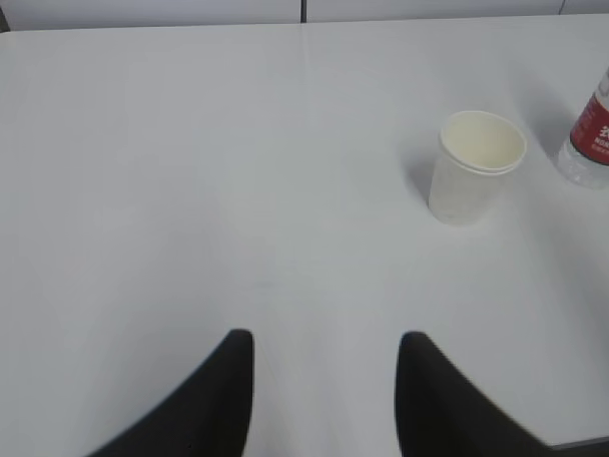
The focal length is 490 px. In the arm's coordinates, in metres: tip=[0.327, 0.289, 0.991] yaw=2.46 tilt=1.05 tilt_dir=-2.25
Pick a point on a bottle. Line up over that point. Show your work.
Bottle: at (605, 131)
Where the gripper would land: below the picture
Offset right in the picture ≈ 0.251 m
Offset up in the picture ≈ 0.297 m
Picture right, in the arm's axes = (cos(yaw), sin(yaw)) = (cos(2.46), sin(2.46)) = (-0.777, 0.630)
Picture up, in the arm's axes = (-sin(yaw), cos(yaw)) = (-0.630, -0.777)
Move = offset right · picture right + offset up · picture up = 0.251 · (-0.777, 0.630) + 0.297 · (-0.630, -0.777) = (-0.382, -0.073) m
Goal = tip + move = (0.327, 0.289) + (-0.382, -0.073) = (-0.055, 0.216) m
Length of the move = √((-0.382)² + (-0.073)²) = 0.389 m
Lined up to begin with (within 0.02 m)? 0.389 ≥ 0.02, so no
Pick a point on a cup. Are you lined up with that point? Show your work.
Cup: at (475, 165)
Where the gripper would land: below the picture
Offset right in the picture ≈ 0.120 m
Offset up in the picture ≈ 0.234 m
Picture right, in the arm's axes = (cos(yaw), sin(yaw)) = (cos(2.46), sin(2.46)) = (-0.777, 0.630)
Picture up, in the arm's axes = (-sin(yaw), cos(yaw)) = (-0.630, -0.777)
Move = offset right · picture right + offset up · picture up = 0.120 · (-0.777, 0.630) + 0.234 · (-0.630, -0.777) = (-0.241, -0.106) m
Goal = tip + move = (0.327, 0.289) + (-0.241, -0.106) = (0.086, 0.183) m
Length of the move = √((-0.241)² + (-0.106)²) = 0.263 m
Lined up (within 0.02 m)? 0.263 ≥ 0.02, so no
